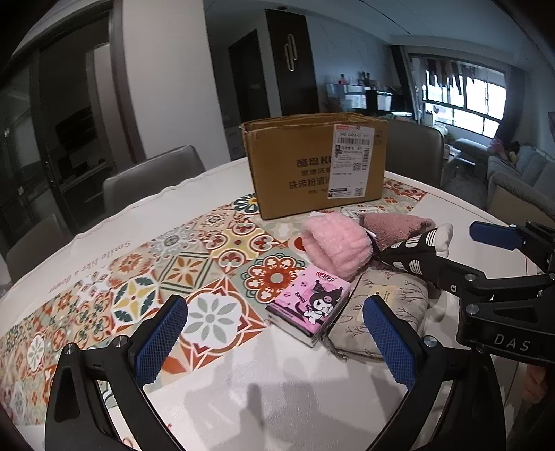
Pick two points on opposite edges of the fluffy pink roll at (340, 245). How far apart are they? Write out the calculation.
Physical size ≈ 8.8 cm
Edge pixels: (301, 226), (369, 260)
Size in pixels = √((369 - 301)² + (260 - 226)²) = 76 px
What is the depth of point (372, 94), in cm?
286.6
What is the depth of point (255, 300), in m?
0.23
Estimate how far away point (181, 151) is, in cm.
63.3
